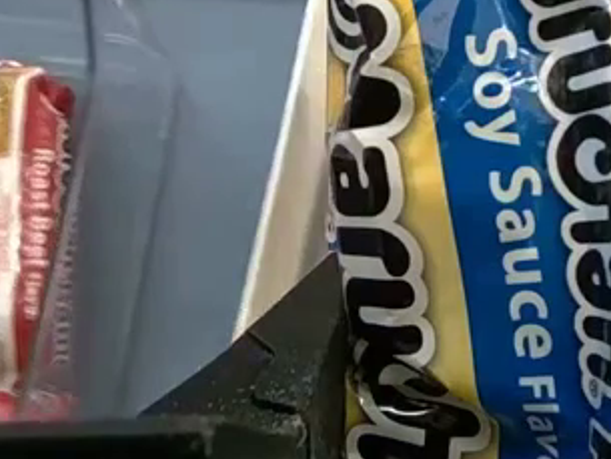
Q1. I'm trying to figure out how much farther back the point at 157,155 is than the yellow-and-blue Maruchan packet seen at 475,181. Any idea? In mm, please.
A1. approx. 200 mm

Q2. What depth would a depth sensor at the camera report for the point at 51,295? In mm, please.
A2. approx. 229 mm

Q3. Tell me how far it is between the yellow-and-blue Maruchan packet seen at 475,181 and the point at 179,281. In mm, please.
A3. approx. 205 mm

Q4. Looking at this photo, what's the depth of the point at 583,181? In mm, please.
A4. approx. 61 mm

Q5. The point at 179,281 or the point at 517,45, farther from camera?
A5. the point at 179,281

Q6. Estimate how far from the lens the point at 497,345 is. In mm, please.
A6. approx. 69 mm

